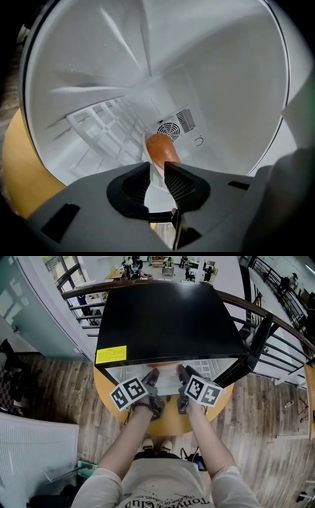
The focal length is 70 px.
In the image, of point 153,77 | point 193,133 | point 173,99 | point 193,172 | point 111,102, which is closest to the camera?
point 193,172

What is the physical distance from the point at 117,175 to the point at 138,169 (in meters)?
0.026

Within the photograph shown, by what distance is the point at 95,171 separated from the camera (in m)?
0.177

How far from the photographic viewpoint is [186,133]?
10.75 inches

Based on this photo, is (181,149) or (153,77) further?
(181,149)

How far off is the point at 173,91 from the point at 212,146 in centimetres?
27.8

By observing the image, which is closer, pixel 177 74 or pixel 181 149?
pixel 177 74

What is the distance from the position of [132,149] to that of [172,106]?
22.2cm

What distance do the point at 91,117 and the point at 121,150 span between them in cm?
5.6

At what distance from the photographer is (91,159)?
188mm

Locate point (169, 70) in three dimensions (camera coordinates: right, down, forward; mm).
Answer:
(30, -148, 173)

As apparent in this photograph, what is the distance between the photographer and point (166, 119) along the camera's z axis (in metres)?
0.243

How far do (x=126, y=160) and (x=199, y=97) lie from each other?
0.379m

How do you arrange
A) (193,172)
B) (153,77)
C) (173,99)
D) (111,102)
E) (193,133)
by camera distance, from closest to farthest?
(193,172), (111,102), (153,77), (173,99), (193,133)

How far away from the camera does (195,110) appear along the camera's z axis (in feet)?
0.769

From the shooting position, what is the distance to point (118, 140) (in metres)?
0.096

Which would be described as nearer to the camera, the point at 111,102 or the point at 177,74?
the point at 111,102

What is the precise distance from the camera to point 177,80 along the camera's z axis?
0.190 m

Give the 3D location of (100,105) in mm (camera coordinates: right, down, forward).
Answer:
(-83, -29, 90)

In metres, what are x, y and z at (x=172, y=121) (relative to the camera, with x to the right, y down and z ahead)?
(0.048, -0.014, 0.246)

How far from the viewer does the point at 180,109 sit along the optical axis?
22.9 cm

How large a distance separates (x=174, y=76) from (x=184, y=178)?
22.7 cm

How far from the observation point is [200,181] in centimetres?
5.3
